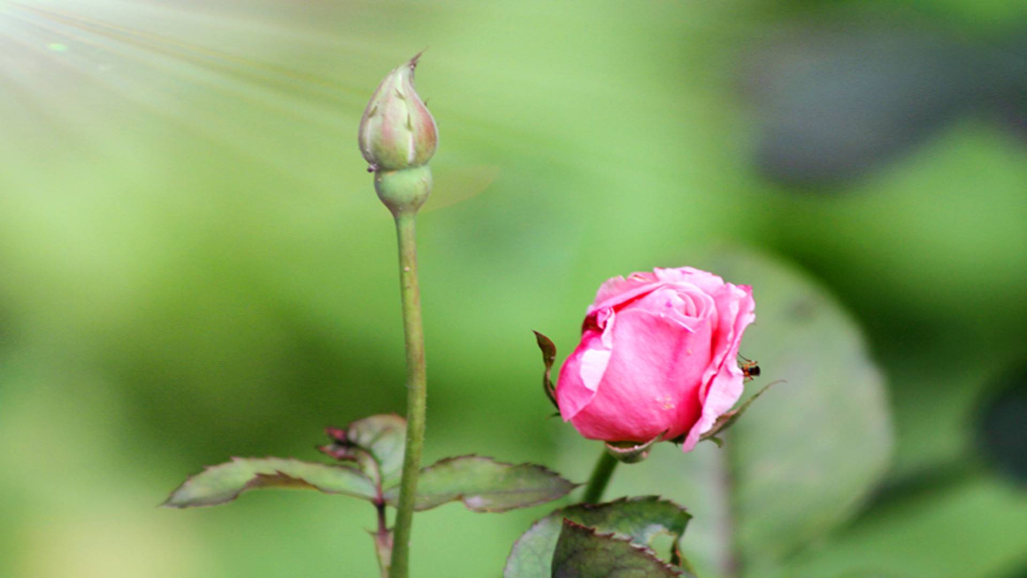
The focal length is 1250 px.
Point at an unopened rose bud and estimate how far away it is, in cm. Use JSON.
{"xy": [657, 358], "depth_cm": 25.3}
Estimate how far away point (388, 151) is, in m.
0.234
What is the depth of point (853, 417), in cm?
38.6
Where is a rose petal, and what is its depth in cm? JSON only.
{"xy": [726, 368], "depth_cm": 24.8}
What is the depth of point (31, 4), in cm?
36.1
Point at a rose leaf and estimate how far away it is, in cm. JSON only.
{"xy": [268, 476], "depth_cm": 26.4}
